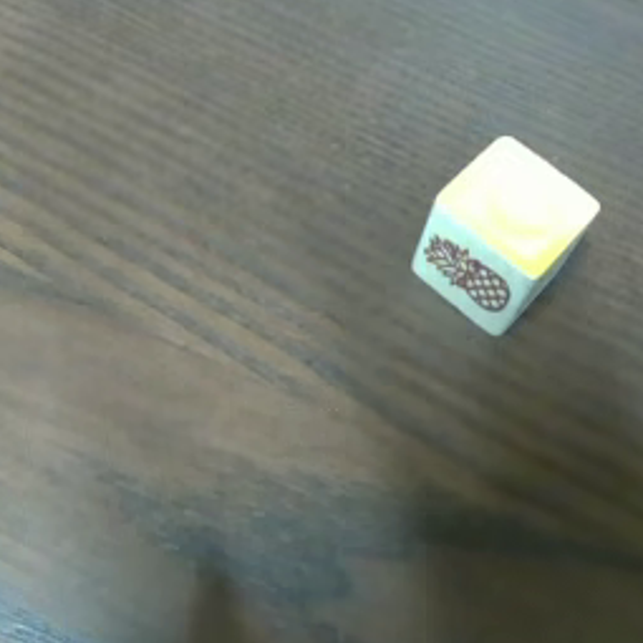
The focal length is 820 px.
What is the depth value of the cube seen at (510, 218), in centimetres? The cube seen at (510, 218) has a depth from the camera of 18.3 cm.
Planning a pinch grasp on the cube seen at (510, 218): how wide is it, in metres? To fit around the cube seen at (510, 218), the fingers should spread 0.031 m.
